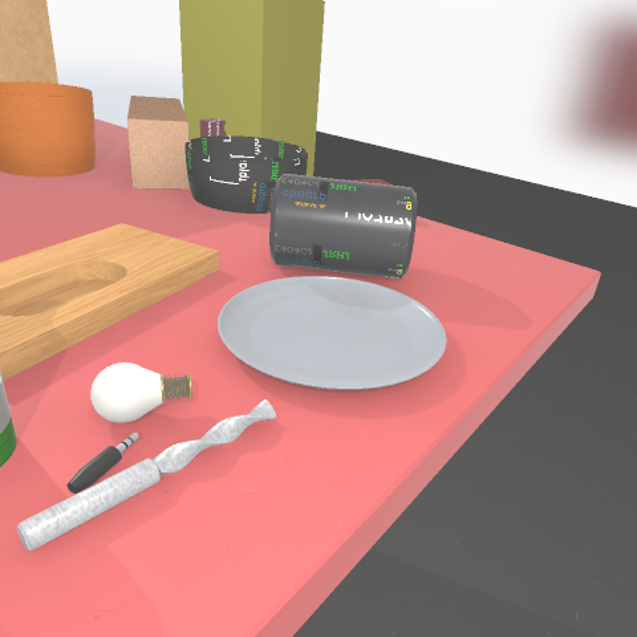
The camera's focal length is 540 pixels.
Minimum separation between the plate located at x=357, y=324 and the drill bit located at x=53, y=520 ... 1.8 centimeters
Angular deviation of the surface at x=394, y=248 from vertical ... 1 deg
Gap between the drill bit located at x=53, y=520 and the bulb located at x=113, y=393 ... 2.1 centimeters
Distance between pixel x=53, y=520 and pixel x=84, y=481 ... 2.4 centimeters
